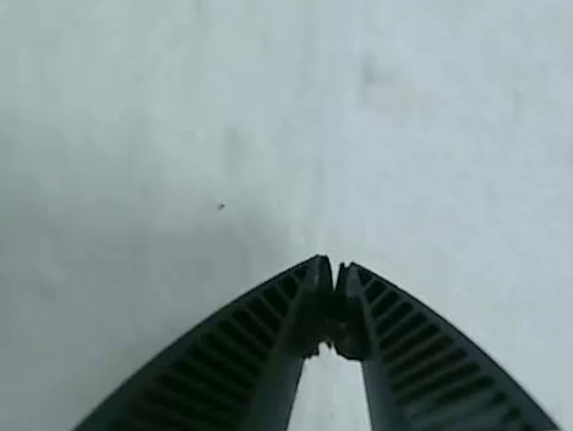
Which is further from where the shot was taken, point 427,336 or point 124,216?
point 124,216

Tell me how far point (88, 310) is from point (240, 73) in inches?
2.47

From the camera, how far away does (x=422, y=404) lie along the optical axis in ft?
0.29

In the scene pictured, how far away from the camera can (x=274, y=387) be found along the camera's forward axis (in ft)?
0.33

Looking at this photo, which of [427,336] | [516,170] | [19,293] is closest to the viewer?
[427,336]

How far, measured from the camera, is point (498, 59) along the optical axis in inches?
6.77

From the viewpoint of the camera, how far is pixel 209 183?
0.15 m

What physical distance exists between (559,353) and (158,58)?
13.9 centimetres

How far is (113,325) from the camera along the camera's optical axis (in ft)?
0.46

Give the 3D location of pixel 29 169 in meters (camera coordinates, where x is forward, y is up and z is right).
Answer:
(0.137, 0.010, -0.053)

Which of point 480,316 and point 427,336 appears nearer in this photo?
point 427,336

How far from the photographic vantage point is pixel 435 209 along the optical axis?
166 millimetres

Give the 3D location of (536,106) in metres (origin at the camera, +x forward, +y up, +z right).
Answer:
(0.177, 0.032, 0.075)

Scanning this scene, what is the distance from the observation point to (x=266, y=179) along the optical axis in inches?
5.94

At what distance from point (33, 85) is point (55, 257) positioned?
36mm

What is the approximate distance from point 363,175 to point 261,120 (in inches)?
1.20

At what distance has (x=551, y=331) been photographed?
0.18 meters

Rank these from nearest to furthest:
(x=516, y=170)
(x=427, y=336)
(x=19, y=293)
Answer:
(x=427, y=336)
(x=19, y=293)
(x=516, y=170)

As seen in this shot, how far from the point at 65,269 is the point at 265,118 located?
5.5cm

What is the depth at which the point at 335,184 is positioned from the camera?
0.514 feet

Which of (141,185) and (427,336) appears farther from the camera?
(141,185)

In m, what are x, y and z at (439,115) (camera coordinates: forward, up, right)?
(0.166, 0.027, 0.042)

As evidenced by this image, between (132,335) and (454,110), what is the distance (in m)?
0.10
